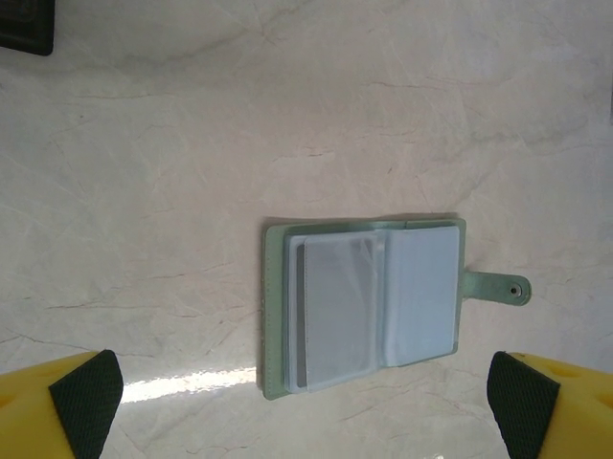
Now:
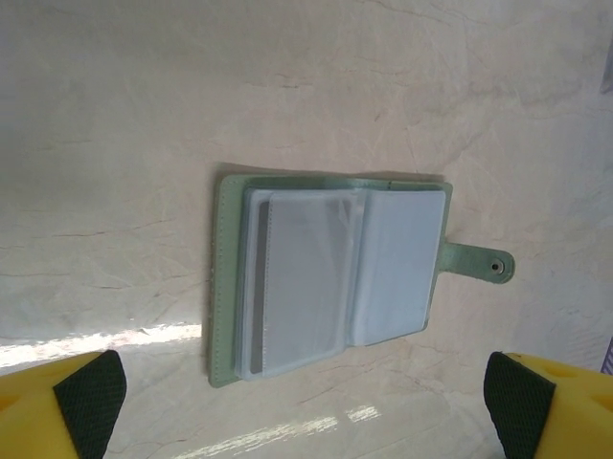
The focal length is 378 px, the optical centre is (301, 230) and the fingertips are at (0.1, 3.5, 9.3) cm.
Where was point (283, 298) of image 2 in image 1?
[320, 323]
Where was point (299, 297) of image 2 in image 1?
[334, 323]
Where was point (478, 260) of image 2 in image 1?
[498, 286]
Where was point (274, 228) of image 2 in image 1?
[309, 265]
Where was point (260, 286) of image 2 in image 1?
[301, 313]
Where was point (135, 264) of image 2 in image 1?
[205, 298]
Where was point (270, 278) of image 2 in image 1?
[309, 307]
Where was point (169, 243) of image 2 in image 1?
[229, 281]
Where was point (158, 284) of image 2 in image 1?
[222, 313]
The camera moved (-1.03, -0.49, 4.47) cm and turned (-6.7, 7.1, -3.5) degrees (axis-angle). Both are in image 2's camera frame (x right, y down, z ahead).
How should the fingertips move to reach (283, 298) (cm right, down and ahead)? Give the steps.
In image 1: (320, 323)
Lens distortion: small
Without the rotation = (320, 323) rotated by (6.7, -7.1, 3.5) degrees = (269, 277)
Shift in y = 277 - 298 = -21 px
Pixels from centre = 277 - 230 = 47 px
Depth = (focal length * move down - pixels from centre * move ahead) / shift = (378 * (-0.49) - 47 * 4.47) / (-21) = (-185.22 - 210.09) / (-21) = -395.31 / (-21) = 18.8 cm
Right of the camera = (x - centre x) * depth / focal length = (283 - 301) * 18.8 / 378 = -0.9 cm
Down from the camera = (y - centre y) * depth / focal length = (298 - 230) * 18.8 / 378 = 3.4 cm
Offset = (right, down, depth) - fingertips = (-0.9, 3.4, 18.8) - (0.1, 3.5, 9.3) = (-1.0, -0.1, 9.5) cm
Between the fingers? no
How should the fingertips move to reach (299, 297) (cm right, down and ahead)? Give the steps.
In image 1: (334, 323)
Lens distortion: small
Without the rotation = (334, 323) rotated by (6.7, -7.1, 3.5) degrees = (283, 277)
Shift in y = 277 - 297 = -20 px
Pixels from centre = 277 - 230 = 47 px
Depth = (focal length * move down - pixels from centre * move ahead) / shift = (378 * (-0.49) - 47 * 4.47) / (-20) = (-185.22 - 210.09) / (-20) = -395.31 / (-20) = 19.8 cm
Right of the camera = (x - centre x) * depth / focal length = (299 - 301) * 19.8 / 378 = -0.1 cm
Down from the camera = (y - centre y) * depth / focal length = (297 - 230) * 19.8 / 378 = 3.5 cm
Offset = (right, down, depth) - fingertips = (-0.1, 3.5, 19.8) - (0.1, 3.5, 9.3) = (-0.2, 0.0, 10.5) cm
Between the fingers? no
